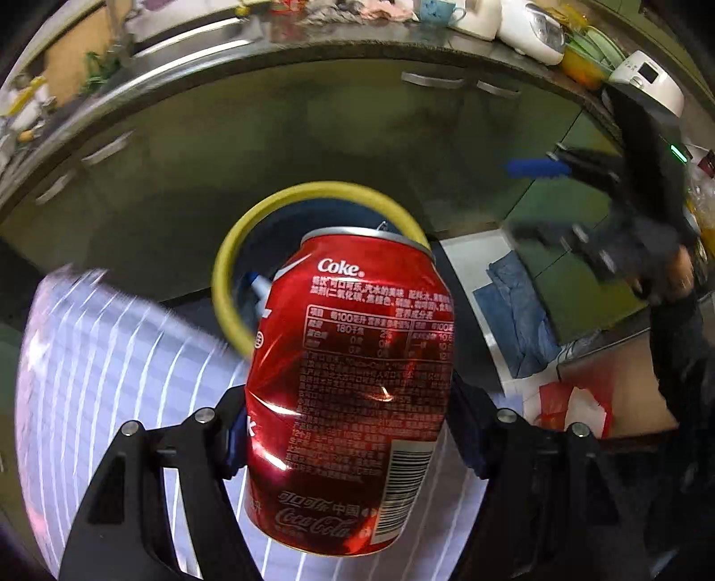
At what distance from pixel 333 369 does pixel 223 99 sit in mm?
481

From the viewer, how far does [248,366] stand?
0.201 metres

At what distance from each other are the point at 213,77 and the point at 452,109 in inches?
19.29

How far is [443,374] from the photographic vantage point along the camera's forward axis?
3.26 inches

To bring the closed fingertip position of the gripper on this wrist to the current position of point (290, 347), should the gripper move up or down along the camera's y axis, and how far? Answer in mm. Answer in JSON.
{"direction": "up", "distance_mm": 19}

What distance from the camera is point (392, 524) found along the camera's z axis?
73 millimetres

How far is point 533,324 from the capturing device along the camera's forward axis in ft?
3.132

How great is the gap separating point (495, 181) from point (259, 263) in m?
0.827

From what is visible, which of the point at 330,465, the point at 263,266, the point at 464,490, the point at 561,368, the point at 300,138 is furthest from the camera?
the point at 561,368

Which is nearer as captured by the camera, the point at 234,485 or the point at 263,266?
the point at 234,485

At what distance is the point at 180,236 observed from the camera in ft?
1.956

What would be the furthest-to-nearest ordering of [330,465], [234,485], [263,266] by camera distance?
[263,266]
[234,485]
[330,465]

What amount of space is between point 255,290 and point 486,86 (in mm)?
611

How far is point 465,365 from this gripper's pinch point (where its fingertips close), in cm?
90.5

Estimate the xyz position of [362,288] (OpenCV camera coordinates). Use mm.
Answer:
(2, -1, 80)

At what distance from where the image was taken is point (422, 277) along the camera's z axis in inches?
3.44

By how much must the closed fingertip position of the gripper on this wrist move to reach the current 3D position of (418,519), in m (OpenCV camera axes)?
(0.049, 0.136, 0.020)

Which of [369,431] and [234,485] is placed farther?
[234,485]

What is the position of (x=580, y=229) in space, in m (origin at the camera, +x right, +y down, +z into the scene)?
(0.143, -0.040, 0.127)

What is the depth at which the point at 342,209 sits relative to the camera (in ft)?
1.140

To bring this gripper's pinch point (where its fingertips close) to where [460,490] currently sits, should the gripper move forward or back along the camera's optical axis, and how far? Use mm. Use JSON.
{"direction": "forward", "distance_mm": 30}

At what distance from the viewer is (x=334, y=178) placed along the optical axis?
61.3 cm

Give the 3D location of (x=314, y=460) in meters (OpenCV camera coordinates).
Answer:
(-0.012, 0.050, 0.071)

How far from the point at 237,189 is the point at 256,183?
45 mm

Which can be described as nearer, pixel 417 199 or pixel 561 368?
pixel 417 199

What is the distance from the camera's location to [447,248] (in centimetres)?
111.1

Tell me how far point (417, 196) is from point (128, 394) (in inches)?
31.99
